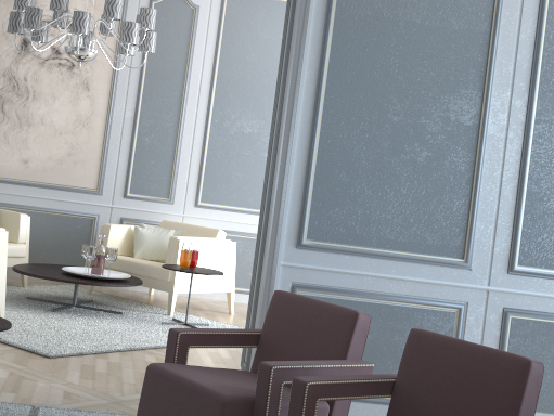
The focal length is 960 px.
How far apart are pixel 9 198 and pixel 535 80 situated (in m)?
4.63

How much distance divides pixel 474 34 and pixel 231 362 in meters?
2.24

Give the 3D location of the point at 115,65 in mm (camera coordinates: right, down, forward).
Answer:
(-1319, -1163, 7741)

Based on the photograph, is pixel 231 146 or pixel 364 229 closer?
pixel 364 229

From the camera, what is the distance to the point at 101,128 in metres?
7.75

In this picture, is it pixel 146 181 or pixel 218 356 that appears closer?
pixel 218 356

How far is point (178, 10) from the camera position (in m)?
7.81

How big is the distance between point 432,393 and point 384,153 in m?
1.71

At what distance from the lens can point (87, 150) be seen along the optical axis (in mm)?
7740

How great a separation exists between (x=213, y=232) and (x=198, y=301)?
2.44 ft

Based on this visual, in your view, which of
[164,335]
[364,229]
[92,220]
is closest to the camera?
[364,229]

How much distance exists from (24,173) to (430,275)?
4.25 metres

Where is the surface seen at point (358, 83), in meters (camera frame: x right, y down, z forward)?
(0.37, -0.57, 4.37)

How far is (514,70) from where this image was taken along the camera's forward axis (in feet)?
14.8

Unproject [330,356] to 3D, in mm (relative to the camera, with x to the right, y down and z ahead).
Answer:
(176, 498, 3280)

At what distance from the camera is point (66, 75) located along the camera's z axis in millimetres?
7684

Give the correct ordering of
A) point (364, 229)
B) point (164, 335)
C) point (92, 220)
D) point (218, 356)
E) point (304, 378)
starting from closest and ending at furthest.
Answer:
point (304, 378) → point (364, 229) → point (218, 356) → point (164, 335) → point (92, 220)

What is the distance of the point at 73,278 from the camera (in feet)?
20.3

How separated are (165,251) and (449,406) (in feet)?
15.1

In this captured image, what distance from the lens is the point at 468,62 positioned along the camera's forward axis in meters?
4.46

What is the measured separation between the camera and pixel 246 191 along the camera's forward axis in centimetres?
798

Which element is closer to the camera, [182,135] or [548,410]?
[548,410]

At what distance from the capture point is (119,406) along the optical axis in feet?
13.4
